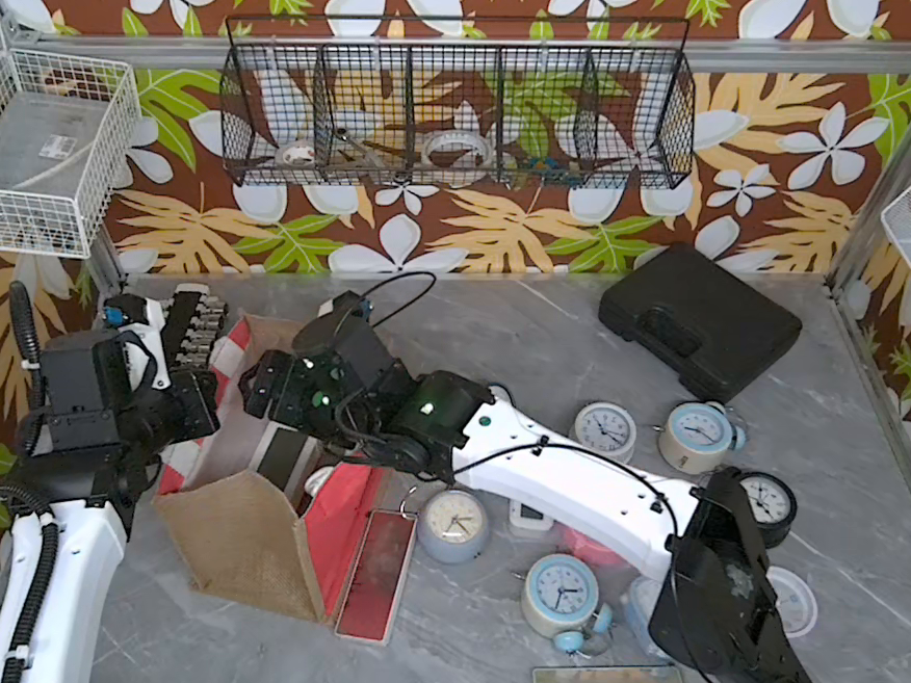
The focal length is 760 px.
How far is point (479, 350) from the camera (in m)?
1.129
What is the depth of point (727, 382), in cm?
103.5
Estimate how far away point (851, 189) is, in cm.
113.4
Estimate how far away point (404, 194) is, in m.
1.144
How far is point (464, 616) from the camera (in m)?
0.891
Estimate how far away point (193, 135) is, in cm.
106.0
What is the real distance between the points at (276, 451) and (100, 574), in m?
0.459
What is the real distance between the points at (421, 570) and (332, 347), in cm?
41.8
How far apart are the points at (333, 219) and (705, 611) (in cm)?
84.5
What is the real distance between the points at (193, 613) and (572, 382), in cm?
58.9
